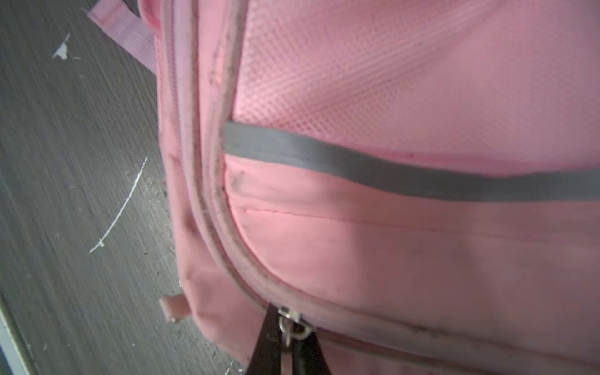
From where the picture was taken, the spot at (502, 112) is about 7.4 cm away.
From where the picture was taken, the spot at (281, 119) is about 6.5 cm away.
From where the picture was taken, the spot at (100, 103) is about 16.1 cm away.
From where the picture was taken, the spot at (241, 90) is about 6.4 cm away.
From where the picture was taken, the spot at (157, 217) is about 16.4 cm away.
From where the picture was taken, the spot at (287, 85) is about 6.2 cm away.
